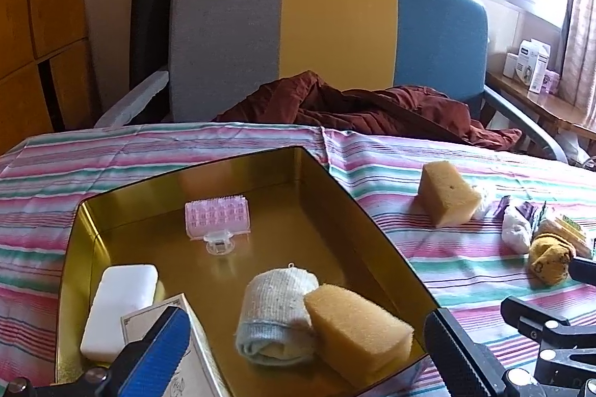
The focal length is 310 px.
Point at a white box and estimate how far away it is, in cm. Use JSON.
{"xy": [190, 374], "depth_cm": 15.7}
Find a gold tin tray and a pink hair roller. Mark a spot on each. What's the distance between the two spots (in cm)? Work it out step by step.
Gold tin tray: pixel (359, 216), depth ≈ 28.9 cm
Pink hair roller: pixel (217, 216), depth ≈ 30.4 cm
Offset in the image plane ≈ 13.8 cm
Depth offset = 30.4 - 28.9 = 1.5 cm
Straight-line distance = sqrt(offset in the image plane^2 + depth offset^2) = sqrt(13.8^2 + 1.5^2) = 13.9 cm
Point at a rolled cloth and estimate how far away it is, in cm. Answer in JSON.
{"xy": [275, 318], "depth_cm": 19.9}
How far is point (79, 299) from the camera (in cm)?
22.4
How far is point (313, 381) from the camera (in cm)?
21.3
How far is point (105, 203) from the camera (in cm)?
30.0
